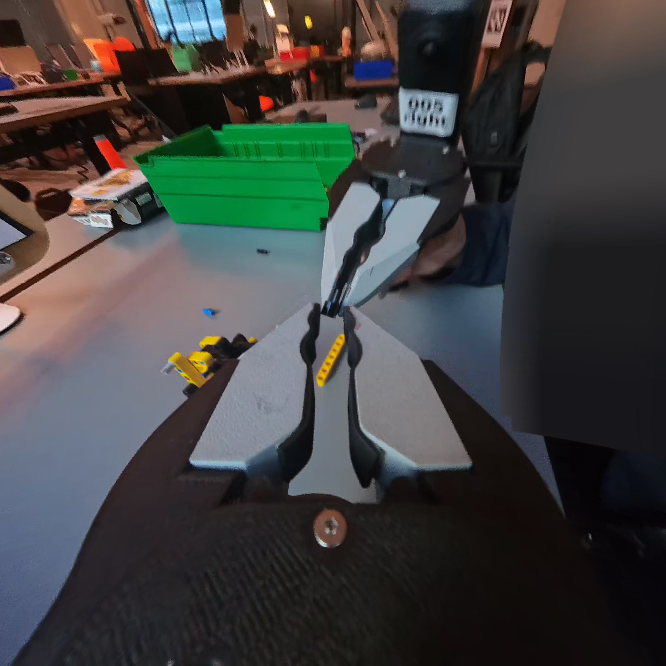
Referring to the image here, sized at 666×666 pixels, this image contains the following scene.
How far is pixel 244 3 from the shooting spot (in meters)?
4.677

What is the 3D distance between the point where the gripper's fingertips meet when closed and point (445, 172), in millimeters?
126

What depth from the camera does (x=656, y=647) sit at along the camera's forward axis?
0.662ft

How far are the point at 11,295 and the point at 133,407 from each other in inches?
11.52

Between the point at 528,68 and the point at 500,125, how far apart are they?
395mm

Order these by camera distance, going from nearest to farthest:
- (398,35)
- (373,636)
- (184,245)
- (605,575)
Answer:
(373,636), (398,35), (605,575), (184,245)

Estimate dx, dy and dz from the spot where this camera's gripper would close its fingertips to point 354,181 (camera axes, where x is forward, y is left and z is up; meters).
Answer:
(0.050, -0.016, 0.095)

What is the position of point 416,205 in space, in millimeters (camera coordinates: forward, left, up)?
(183, -55, 83)

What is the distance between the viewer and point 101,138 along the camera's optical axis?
2.500 metres

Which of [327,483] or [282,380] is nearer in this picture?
[282,380]

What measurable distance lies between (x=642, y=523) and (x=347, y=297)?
0.957 ft

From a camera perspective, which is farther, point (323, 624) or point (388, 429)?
point (388, 429)

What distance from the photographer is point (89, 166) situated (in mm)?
3187

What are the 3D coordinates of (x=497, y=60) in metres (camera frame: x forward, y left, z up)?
(2.569, -1.510, 2.502)

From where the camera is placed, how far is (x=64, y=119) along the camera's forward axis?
142.4 cm

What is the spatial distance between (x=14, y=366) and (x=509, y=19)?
372.8 centimetres

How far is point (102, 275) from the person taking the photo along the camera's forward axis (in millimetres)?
374

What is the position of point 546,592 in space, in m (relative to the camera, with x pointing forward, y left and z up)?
(0.043, -0.033, -0.040)

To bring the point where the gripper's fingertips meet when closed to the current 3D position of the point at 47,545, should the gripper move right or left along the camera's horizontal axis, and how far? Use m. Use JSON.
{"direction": "left", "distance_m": 0.171}

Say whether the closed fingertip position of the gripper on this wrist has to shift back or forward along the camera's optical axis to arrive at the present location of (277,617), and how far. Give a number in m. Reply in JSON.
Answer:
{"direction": "back", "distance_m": 0.112}

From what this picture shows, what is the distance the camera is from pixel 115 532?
2.06 inches

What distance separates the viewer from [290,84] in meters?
3.979

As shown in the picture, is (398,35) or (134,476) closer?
(134,476)

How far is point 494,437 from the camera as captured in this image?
0.229 ft

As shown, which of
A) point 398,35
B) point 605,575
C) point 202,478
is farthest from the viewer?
point 605,575

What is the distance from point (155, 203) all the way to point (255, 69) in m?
3.255

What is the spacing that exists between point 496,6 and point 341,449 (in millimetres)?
3683
